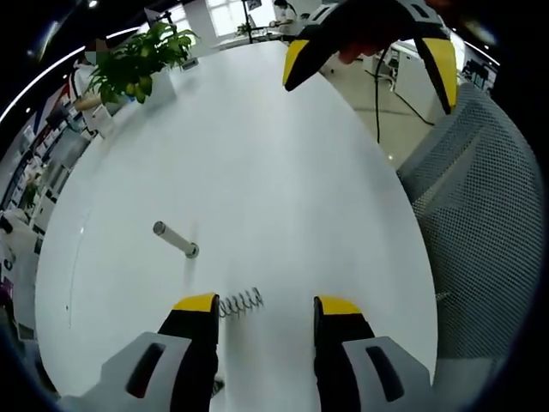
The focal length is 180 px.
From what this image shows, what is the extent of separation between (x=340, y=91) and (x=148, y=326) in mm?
2660

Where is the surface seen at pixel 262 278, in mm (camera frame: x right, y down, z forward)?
(-7, 56, 151)

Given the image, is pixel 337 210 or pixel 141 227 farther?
pixel 141 227

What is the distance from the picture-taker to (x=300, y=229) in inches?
6.64

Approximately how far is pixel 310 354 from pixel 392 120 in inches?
86.06

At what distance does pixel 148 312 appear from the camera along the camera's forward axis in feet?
0.471

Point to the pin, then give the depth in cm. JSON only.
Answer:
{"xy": [174, 240], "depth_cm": 14.2}

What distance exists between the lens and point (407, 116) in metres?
1.472

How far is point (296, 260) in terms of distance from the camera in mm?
155

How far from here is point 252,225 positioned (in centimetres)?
17.9

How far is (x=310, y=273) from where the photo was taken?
5.79 inches

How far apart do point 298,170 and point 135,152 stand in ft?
1.228

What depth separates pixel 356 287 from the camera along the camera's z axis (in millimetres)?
133

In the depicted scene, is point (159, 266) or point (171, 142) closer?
point (159, 266)

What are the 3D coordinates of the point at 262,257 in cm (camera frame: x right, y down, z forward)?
(-0.6, 4.0, 16.0)

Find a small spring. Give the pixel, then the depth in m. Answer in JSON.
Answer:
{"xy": [239, 302], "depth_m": 0.143}

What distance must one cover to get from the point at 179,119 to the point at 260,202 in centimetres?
32.3

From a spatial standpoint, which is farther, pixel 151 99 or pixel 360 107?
pixel 360 107

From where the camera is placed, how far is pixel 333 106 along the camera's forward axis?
0.892 ft
